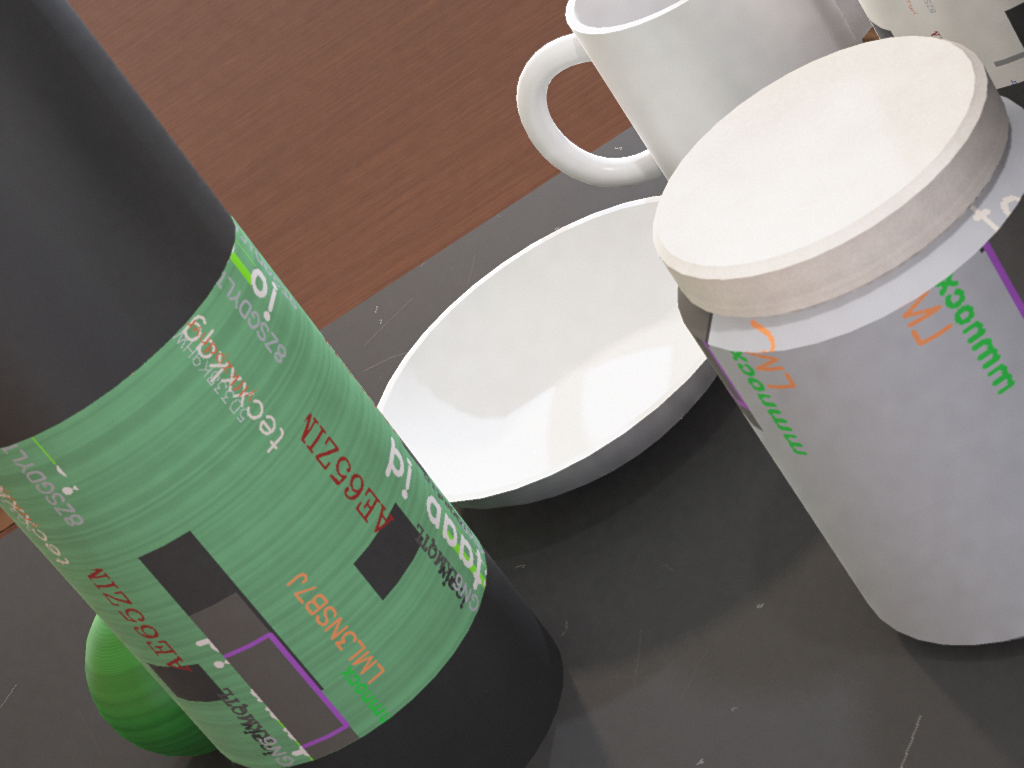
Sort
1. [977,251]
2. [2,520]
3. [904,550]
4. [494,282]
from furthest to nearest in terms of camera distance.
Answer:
[2,520] > [494,282] > [904,550] > [977,251]

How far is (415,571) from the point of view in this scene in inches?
22.24

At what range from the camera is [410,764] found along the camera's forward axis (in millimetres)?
574

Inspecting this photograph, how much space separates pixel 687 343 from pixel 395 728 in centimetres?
18.3

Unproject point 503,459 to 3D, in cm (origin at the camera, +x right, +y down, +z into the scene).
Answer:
(-0.3, 2.3, 70.5)

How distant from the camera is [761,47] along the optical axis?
69.5cm

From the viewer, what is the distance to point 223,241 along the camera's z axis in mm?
534

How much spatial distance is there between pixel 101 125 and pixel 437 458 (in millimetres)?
228

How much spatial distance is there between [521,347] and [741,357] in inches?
10.03

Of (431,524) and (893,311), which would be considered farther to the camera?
(431,524)

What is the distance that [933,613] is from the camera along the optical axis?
20.57 inches

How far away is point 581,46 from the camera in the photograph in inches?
28.99

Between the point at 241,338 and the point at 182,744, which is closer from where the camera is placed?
the point at 241,338

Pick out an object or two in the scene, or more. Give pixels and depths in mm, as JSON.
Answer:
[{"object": "bowl", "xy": [551, 366], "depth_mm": 732}]

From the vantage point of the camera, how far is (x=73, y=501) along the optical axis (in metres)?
0.53

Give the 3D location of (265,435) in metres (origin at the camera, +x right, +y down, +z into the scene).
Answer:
(-0.058, 0.012, 0.534)

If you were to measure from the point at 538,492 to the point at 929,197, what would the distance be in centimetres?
20.8

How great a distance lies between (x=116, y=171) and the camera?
1.665ft
